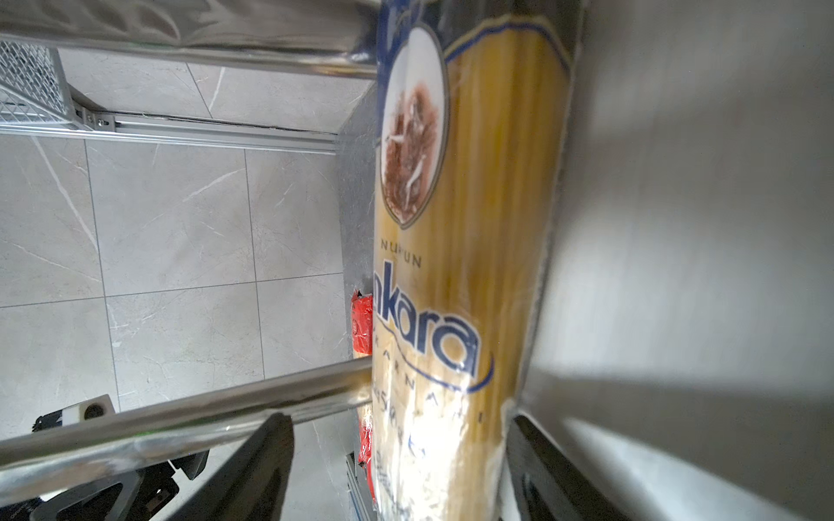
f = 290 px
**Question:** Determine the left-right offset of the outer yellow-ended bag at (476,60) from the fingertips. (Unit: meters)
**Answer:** It comes to 0.020 m right.

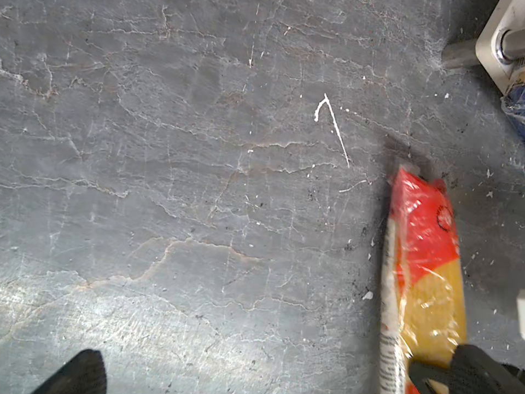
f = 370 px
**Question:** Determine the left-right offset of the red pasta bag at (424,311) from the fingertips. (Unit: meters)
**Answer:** It comes to 0.133 m right.

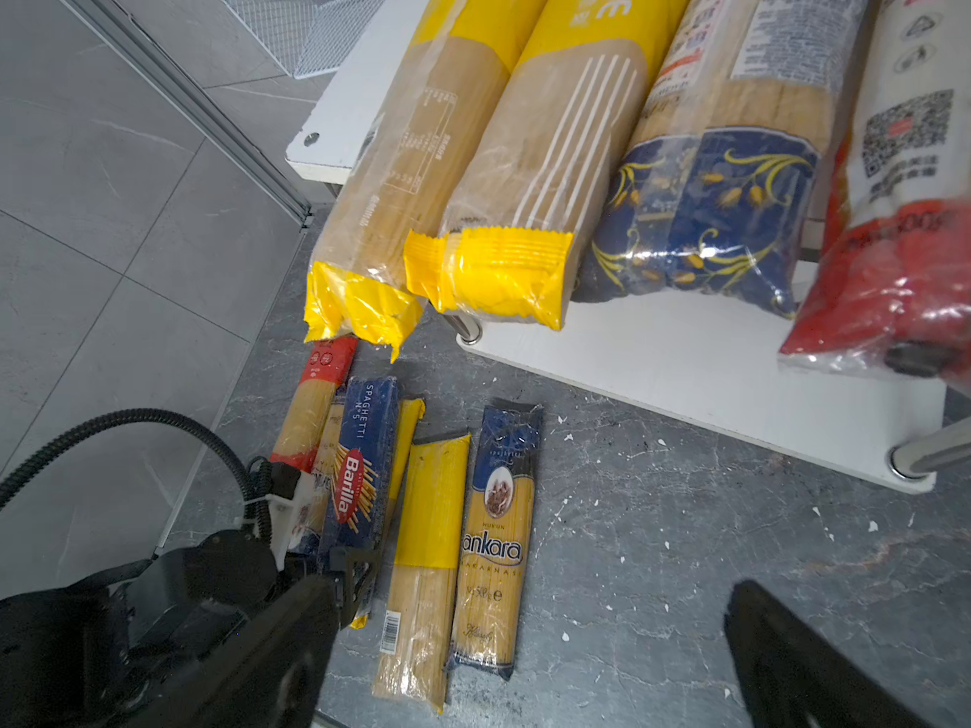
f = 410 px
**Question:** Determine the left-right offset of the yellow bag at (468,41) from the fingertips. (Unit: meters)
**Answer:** It comes to 0.029 m left.

